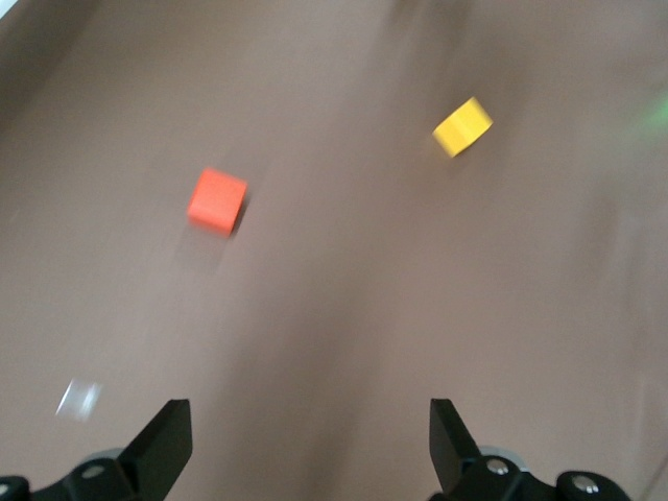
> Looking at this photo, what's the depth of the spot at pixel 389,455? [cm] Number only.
49.4
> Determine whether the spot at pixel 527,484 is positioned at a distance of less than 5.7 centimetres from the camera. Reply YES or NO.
NO
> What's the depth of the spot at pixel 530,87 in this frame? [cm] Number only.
69.3
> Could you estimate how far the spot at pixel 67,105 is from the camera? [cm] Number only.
45.3
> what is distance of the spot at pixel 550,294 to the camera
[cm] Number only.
62.0
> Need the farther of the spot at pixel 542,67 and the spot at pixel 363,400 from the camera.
spot at pixel 542,67
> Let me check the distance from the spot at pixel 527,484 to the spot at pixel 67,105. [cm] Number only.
54.8
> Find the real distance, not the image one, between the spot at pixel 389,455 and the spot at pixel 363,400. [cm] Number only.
7.5
